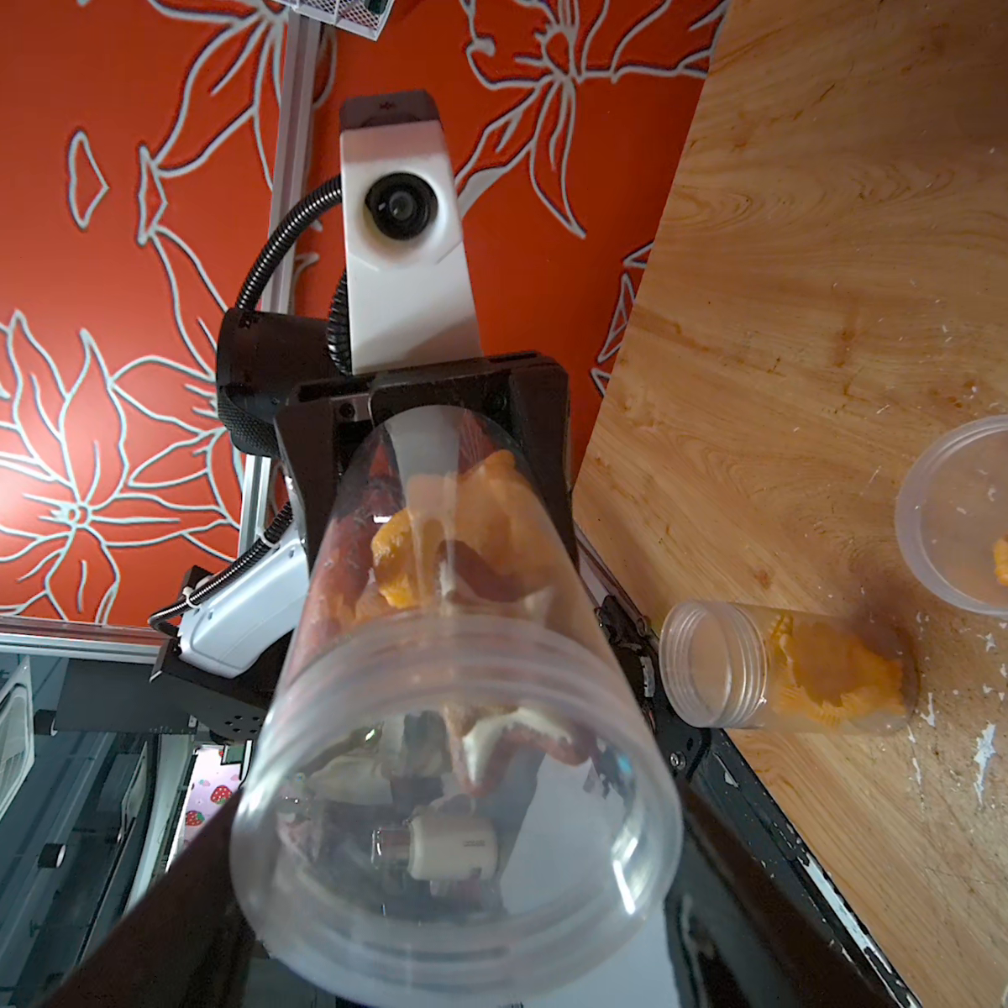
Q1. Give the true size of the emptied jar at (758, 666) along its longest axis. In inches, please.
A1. 5.6

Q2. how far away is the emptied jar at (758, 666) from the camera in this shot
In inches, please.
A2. 11.4

